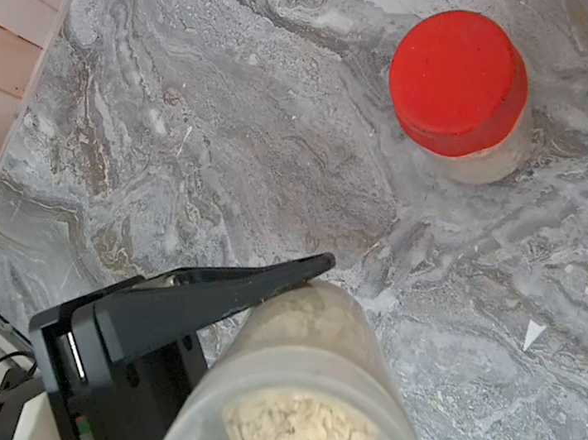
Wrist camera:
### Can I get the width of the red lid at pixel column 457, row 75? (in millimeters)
I'd estimate 66mm.

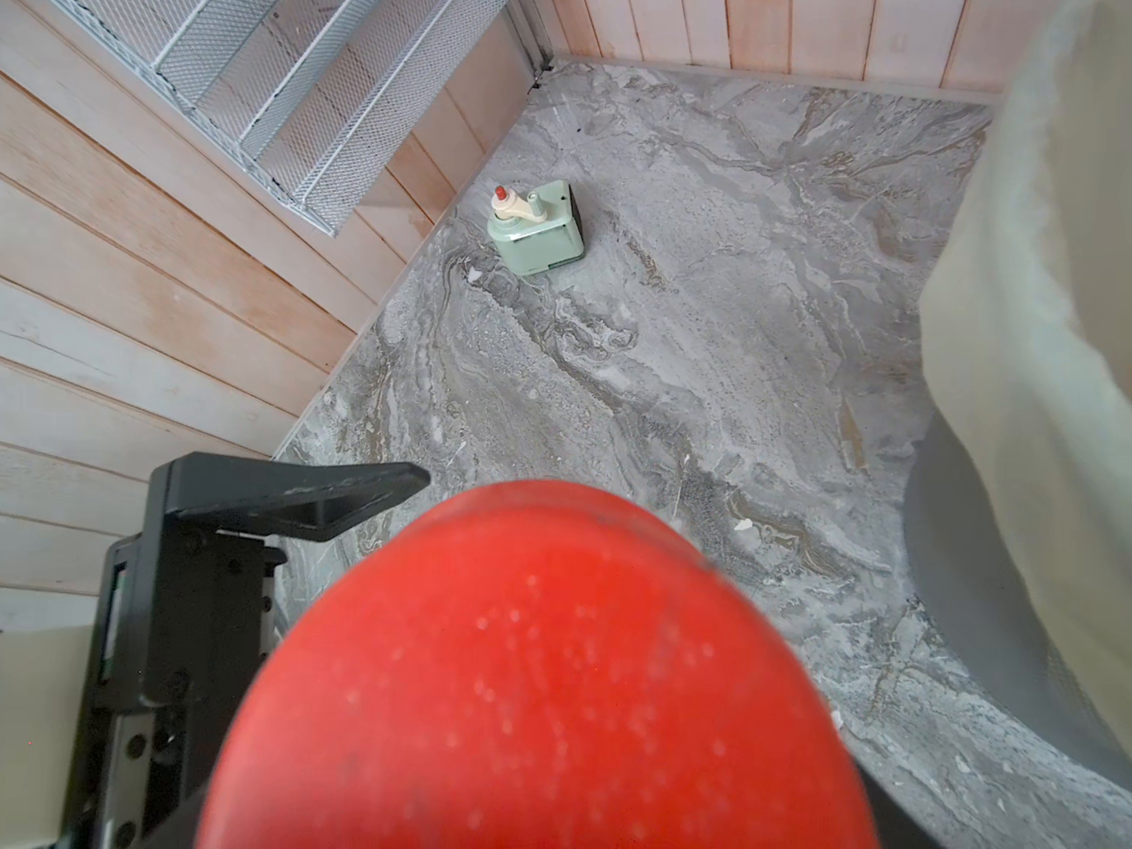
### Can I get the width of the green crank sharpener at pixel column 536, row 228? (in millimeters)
I'd estimate 90mm.

